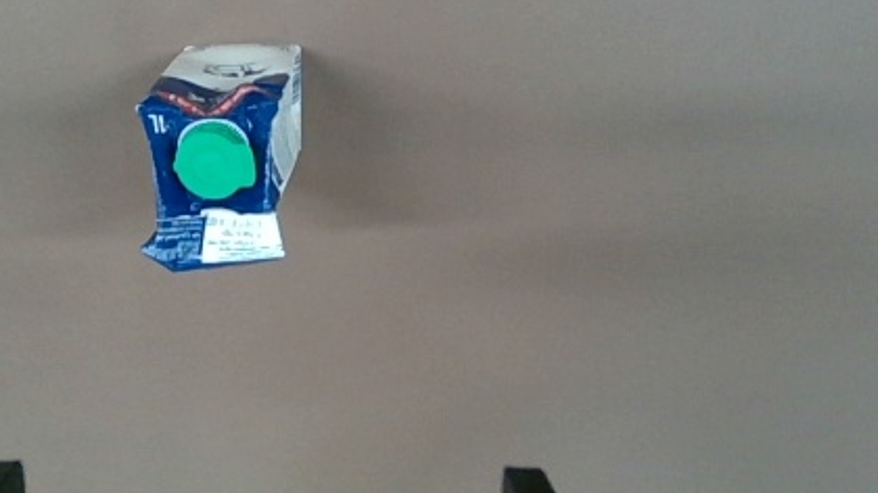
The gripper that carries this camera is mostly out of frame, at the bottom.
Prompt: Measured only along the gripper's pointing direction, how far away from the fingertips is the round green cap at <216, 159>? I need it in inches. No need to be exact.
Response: Approx. 7 in.

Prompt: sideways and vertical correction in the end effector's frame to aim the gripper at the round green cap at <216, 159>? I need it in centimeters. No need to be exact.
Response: It's 3 cm to the left and 5 cm up in the gripper's frame.

